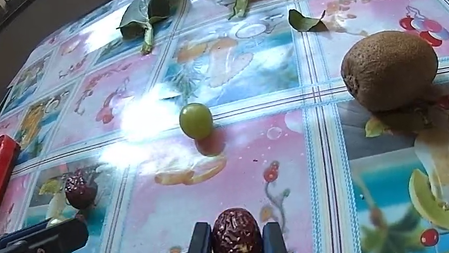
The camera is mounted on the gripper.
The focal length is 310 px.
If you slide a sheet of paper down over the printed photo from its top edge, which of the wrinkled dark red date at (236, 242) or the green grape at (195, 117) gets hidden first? the green grape
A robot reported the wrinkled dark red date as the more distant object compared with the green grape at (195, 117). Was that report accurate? no
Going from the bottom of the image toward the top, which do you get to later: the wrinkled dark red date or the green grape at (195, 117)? the green grape
